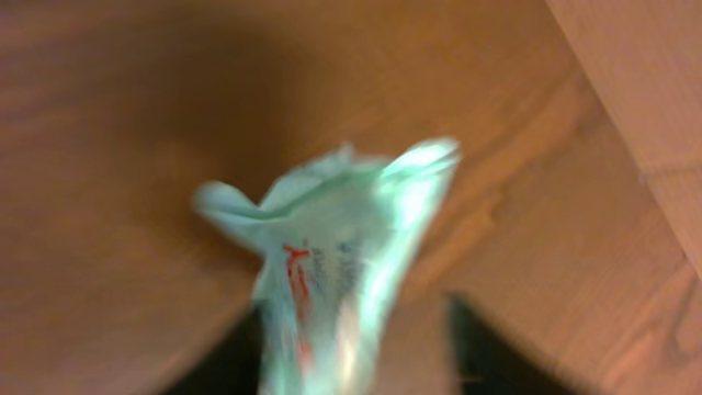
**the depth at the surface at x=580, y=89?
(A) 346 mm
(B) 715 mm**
A

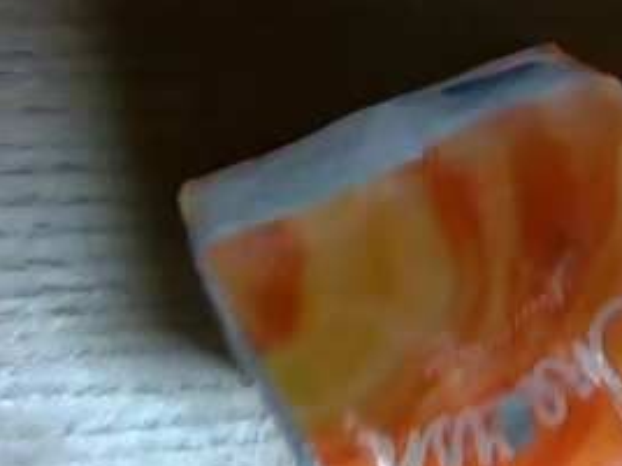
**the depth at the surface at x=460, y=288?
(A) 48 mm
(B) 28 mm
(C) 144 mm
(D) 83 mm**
D

